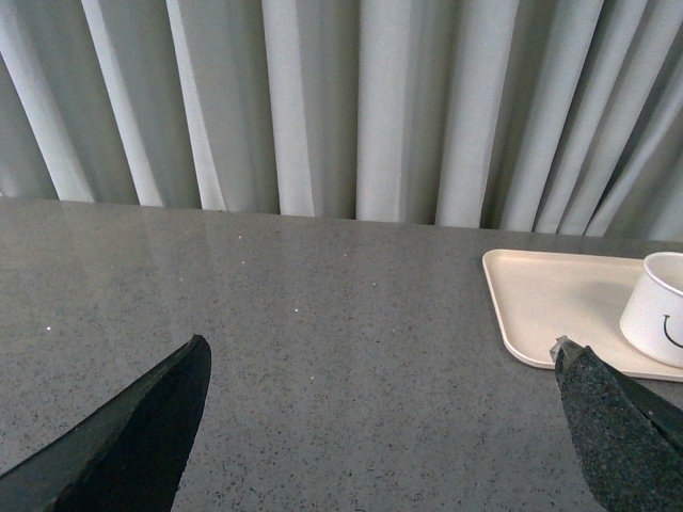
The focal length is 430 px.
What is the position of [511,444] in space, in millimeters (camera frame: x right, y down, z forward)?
(140, 149, 347)

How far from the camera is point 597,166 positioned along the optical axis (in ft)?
1.989

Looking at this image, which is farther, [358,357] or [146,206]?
[146,206]

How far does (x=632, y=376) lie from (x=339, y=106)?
1.647ft

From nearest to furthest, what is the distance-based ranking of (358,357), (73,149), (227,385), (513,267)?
(227,385) → (358,357) → (513,267) → (73,149)

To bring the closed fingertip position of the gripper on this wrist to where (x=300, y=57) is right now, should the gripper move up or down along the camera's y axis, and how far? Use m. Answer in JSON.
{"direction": "up", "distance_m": 0.294}

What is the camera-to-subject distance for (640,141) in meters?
0.581

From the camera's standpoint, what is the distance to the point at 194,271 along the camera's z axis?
0.575 m

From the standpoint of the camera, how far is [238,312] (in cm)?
49.7

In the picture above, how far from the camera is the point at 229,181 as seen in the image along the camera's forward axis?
2.301 feet

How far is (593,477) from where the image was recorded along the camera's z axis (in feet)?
0.280

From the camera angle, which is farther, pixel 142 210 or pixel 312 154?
pixel 142 210

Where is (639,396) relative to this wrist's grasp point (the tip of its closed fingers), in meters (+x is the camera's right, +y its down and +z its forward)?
(0.046, 0.003, -0.024)

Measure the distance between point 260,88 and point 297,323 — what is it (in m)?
0.368

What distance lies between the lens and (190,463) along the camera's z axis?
1.079ft

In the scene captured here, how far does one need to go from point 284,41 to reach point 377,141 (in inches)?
7.25

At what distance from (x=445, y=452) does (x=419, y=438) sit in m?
0.023

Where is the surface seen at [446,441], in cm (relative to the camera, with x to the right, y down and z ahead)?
(8.7, 14.7, 35.0)

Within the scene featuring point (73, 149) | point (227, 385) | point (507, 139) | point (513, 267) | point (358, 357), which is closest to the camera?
point (227, 385)

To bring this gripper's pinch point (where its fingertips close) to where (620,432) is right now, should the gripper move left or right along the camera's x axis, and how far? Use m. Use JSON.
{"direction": "right", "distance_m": 0.043}

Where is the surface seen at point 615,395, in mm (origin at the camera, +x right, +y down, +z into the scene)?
(51, 25, 79)

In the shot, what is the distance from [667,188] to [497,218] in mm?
241

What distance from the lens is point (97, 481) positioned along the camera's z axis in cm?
6.1

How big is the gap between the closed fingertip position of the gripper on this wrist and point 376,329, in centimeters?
37.7

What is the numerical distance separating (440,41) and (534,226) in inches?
12.82

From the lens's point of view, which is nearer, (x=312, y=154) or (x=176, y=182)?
(x=312, y=154)

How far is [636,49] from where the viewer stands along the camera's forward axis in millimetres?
515
